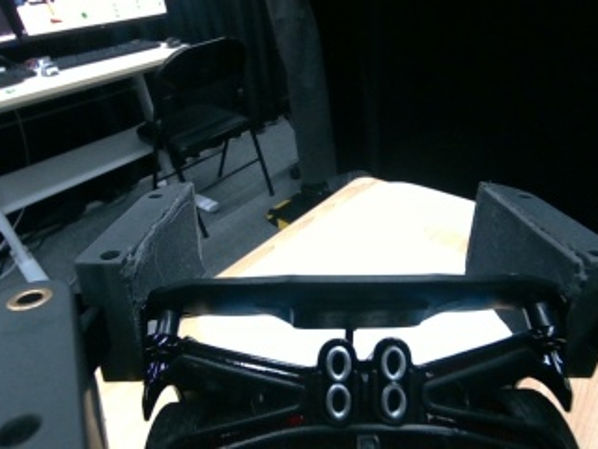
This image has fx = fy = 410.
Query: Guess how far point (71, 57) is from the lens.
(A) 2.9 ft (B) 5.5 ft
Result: B
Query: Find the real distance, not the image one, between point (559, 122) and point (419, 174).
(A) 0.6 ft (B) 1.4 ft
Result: B
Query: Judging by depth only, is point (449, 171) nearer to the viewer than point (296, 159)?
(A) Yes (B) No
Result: A
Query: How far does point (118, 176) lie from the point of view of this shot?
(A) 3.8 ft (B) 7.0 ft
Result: B
